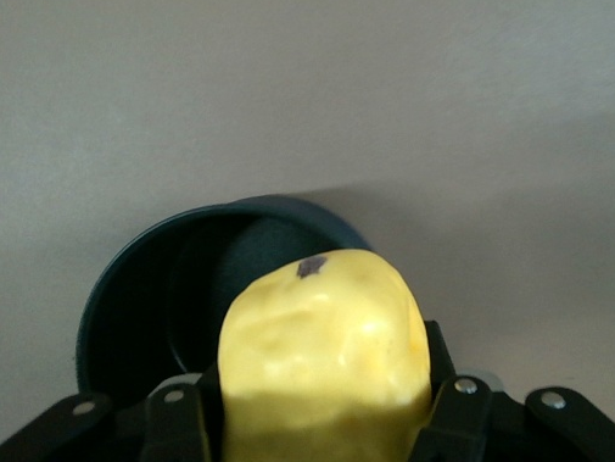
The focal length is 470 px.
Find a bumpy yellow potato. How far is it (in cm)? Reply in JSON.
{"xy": [322, 363], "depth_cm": 10.8}
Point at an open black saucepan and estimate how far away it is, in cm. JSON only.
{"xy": [161, 291], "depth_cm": 29.9}
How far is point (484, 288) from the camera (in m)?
0.313
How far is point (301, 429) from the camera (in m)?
0.107
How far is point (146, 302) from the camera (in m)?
0.287
